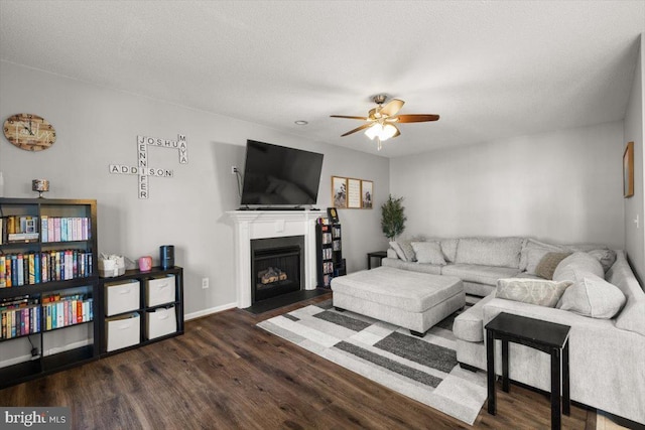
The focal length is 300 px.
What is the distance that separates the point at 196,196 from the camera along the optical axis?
3.67 m

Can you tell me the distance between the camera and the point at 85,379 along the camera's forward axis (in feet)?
7.75

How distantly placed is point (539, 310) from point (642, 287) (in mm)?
1103

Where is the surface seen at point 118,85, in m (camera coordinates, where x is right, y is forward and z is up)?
(-2.03, 2.97, 1.29)

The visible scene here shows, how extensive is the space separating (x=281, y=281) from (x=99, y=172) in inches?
107

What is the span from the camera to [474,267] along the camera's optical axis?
185 inches

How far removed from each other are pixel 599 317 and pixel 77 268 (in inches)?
156

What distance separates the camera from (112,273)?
2791mm

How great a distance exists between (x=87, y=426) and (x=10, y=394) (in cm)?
88

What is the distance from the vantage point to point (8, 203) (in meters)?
2.33

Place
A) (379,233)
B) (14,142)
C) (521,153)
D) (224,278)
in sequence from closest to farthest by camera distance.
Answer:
(14,142)
(224,278)
(521,153)
(379,233)

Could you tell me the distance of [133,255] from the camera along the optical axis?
3.17m

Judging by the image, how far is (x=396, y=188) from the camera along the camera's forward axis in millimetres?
6656

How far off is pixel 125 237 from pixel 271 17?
2.59 meters

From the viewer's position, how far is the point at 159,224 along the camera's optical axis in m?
3.37

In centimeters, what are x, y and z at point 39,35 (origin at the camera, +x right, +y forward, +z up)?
(-202, 213, 128)

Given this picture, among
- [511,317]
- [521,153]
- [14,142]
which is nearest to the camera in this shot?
[511,317]

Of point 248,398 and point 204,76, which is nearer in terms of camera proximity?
point 248,398

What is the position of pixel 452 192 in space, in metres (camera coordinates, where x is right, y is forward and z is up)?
(2.52, 5.81, 0.43)

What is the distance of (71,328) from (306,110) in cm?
331

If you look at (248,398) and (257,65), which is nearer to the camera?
(248,398)

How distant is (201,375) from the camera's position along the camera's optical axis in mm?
2400

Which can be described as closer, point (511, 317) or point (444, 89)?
point (511, 317)
